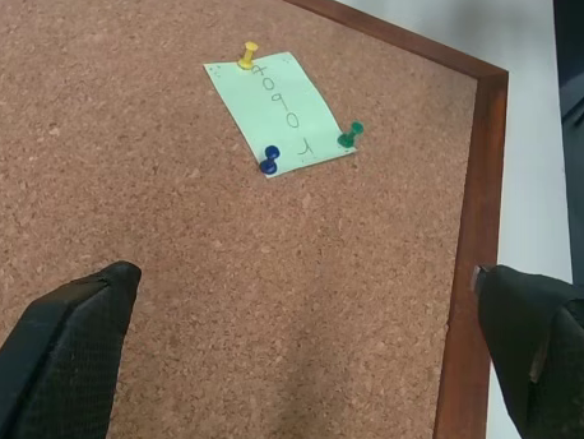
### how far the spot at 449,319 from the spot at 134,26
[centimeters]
roughly 21.0 centimeters

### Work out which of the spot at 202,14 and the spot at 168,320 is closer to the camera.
The nearer one is the spot at 168,320.

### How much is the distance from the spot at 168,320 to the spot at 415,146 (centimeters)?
Estimated: 15.6 centimeters.

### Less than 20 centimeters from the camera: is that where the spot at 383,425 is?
yes

